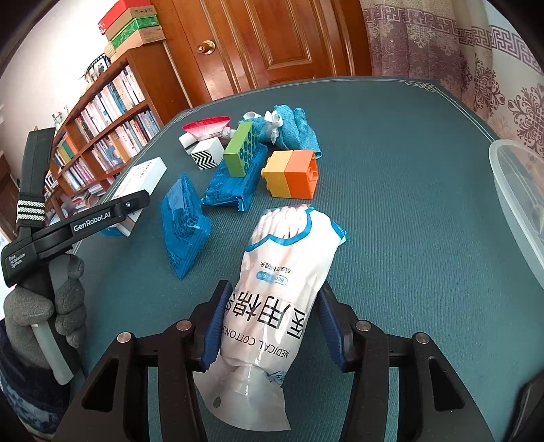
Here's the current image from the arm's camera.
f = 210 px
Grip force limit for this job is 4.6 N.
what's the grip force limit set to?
4.6 N
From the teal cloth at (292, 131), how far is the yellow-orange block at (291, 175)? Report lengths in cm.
The Euclidean distance from the teal cloth at (292, 131) to the yellow-orange block at (291, 175) measures 5.6cm.
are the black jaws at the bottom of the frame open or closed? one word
Open
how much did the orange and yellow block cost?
Can't tell its price from a photo.
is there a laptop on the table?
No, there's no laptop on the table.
